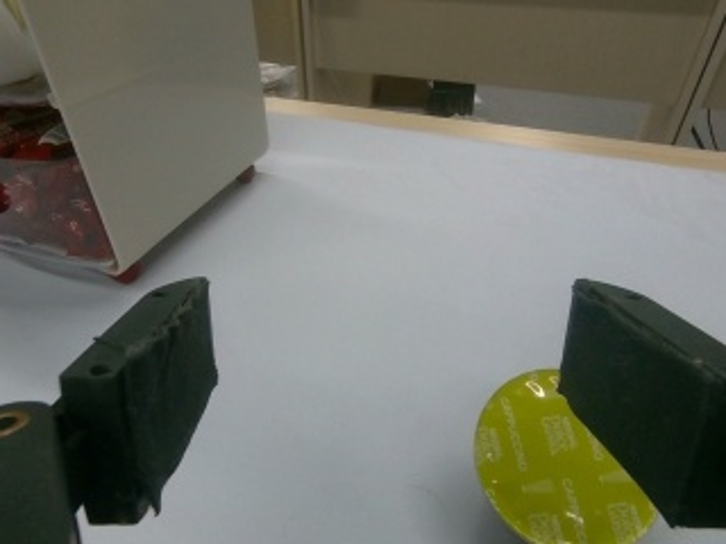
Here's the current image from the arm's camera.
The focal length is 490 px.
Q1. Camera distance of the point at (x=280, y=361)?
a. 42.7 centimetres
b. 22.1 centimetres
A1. b.

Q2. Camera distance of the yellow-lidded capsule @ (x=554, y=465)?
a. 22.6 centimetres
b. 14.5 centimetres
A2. b.

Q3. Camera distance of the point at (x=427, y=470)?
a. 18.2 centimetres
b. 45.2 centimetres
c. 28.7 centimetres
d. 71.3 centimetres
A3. a.

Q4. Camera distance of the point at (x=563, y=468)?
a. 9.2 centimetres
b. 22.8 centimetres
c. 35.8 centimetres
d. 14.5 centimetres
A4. d.

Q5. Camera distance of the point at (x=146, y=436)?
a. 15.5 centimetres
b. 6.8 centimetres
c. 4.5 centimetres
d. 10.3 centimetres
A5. b.

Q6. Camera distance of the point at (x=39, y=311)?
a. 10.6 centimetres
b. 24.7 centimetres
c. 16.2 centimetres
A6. b.

